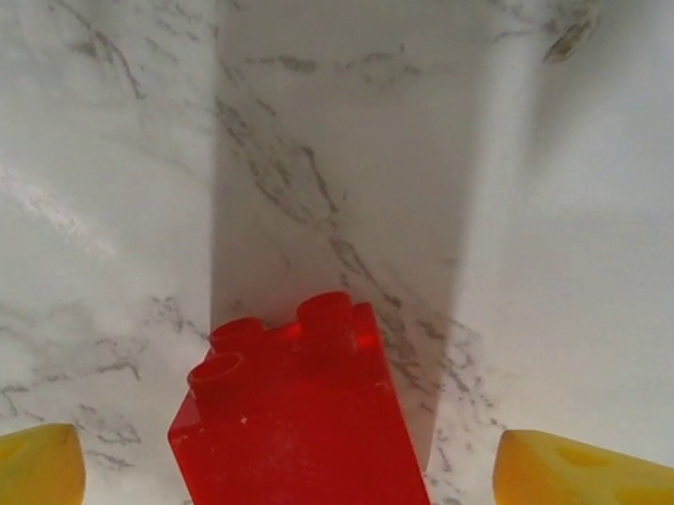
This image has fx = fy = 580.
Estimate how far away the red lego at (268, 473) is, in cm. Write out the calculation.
True size ~ 3.2 cm
Edge pixels: (192, 497), (406, 432)
Size in the image = sqrt((406 - 192)**2 + (497 - 432)**2) = 224 px
Depth = focal length * true size / size in the image = 580 * 3.2 / 224 = 8.3 cm
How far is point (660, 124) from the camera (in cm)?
9.6
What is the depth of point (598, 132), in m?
0.097
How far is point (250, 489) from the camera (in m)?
0.082
